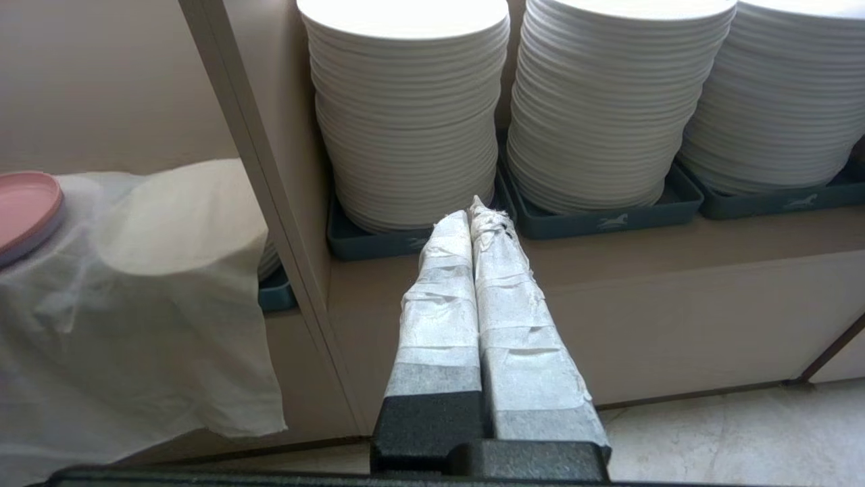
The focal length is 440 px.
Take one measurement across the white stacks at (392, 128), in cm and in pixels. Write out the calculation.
True size ≈ 22.5 cm
Endpoints: (319, 128), (495, 128)
Size in pixels = 495 - 319 = 176 px
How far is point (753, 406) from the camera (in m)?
0.834
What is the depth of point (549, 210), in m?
0.636
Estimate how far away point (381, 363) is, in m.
0.632
